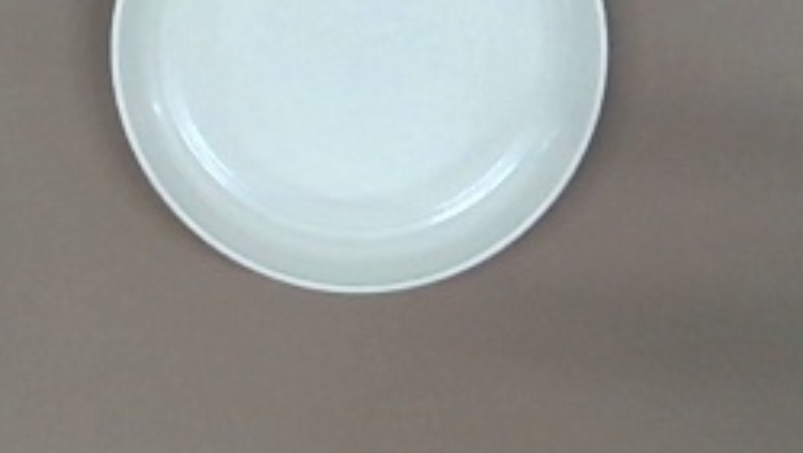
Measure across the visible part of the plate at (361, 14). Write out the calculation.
Actual size ≈ 19.8 cm
Edge pixels: (114, 49), (605, 49)
Size in pixels = 605 − 114 = 491 px
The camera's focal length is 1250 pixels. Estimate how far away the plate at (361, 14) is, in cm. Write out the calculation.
Depth = focal length × actual size ÷ size in pixels = 1250 × 19.8 ÷ 491 = 50.4 cm
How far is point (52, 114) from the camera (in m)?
0.529
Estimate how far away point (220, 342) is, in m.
0.560
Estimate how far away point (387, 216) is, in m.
0.535
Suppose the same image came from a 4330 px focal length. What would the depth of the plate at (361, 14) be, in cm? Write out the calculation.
Depth = focal length × actual size ÷ size in pixels = 4330 × 19.8 ÷ 491 = 174.6 cm
